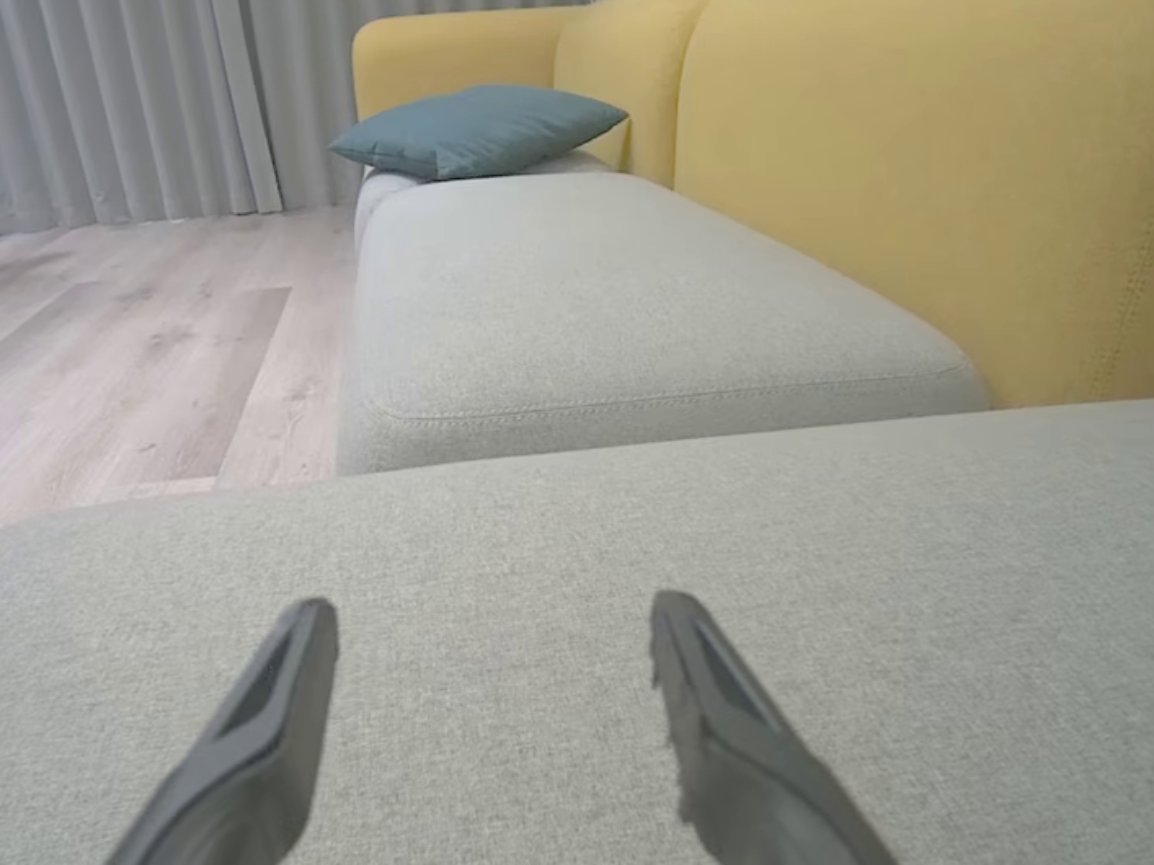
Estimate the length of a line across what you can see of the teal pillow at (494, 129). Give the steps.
Real size ≈ 65.4 cm
Edge pixels: (331, 146), (625, 117)
Size in pixels = √((625 − 331)² + (146 − 117)²) = 295 px
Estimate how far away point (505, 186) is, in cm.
136.5
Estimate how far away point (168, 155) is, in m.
3.363
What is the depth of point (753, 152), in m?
1.183
